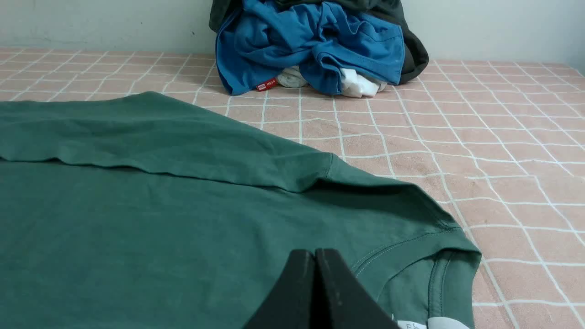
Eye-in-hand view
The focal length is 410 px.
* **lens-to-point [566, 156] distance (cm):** 47.3
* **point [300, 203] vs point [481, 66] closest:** point [300, 203]
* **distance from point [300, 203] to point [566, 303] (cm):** 22.4
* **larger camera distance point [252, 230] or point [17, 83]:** point [17, 83]
